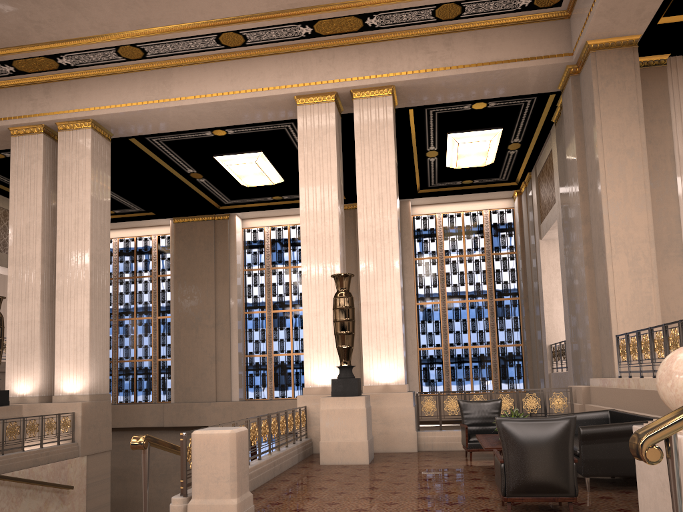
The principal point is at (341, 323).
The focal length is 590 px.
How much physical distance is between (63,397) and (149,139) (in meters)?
5.72

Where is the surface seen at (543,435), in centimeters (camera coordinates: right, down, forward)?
(165, 91, 480)

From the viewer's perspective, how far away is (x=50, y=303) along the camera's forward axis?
11.4m

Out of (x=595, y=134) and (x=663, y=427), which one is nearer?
(x=663, y=427)

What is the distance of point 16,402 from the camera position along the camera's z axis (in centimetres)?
1100

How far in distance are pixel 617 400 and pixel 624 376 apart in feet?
3.45

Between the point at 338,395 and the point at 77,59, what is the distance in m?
7.95

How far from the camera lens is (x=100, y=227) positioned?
37.6ft

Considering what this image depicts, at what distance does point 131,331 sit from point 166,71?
9818mm

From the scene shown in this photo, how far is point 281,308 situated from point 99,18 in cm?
969

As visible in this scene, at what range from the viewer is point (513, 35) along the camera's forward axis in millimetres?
9979

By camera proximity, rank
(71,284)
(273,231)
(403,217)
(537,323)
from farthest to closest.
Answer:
(273,231) > (403,217) > (537,323) > (71,284)

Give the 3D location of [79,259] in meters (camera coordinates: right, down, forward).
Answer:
(-4.94, -1.22, 11.09)

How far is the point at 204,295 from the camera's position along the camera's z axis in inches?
698

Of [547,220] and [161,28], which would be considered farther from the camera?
[547,220]

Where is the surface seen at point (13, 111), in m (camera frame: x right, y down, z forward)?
(-6.37, -4.12, 11.41)

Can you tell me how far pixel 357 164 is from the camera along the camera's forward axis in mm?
10388

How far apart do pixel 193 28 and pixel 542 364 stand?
10.8 metres

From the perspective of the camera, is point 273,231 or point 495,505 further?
point 273,231

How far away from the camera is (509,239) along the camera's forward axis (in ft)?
56.1

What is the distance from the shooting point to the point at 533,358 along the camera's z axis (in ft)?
52.1

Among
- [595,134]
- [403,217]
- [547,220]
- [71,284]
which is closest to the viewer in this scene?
[595,134]

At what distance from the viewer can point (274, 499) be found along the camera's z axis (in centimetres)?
600
